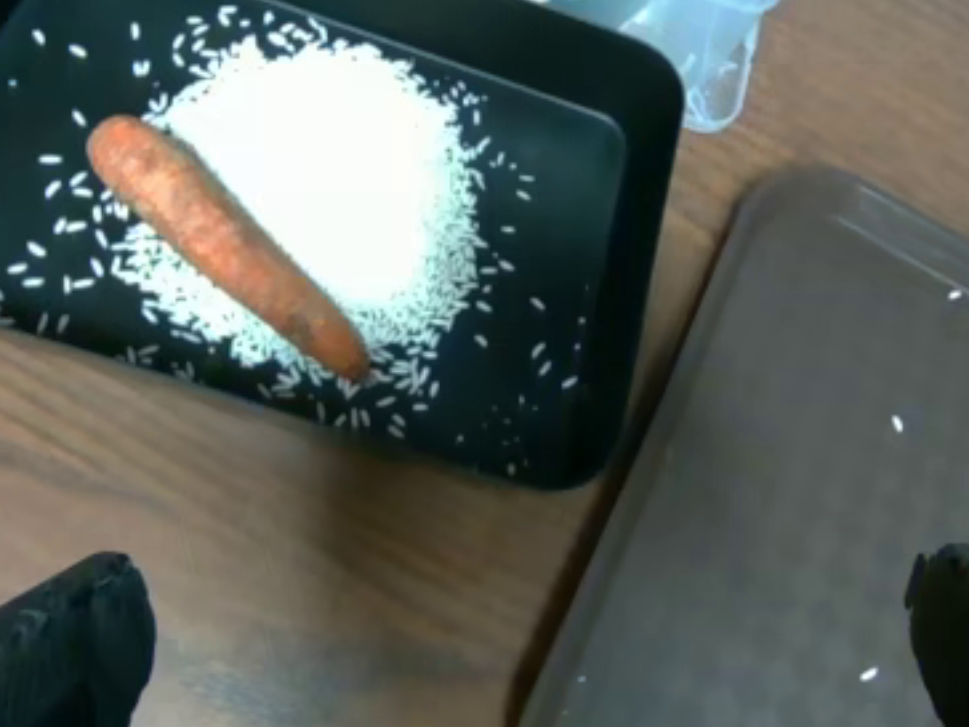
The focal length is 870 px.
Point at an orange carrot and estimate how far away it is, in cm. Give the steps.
Position in the image: (150, 169)
Edge pixels: (101, 123), (365, 372)
Size in the image = √((365 − 101)² + (372 − 123)²) = 363 px
Actual size ≈ 12.6 cm
Depth = focal length × actual size ÷ size in the image = 870 × 12.6 ÷ 363 = 30.2 cm
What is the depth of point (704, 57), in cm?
37.1
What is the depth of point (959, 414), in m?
0.36
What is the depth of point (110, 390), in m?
0.29
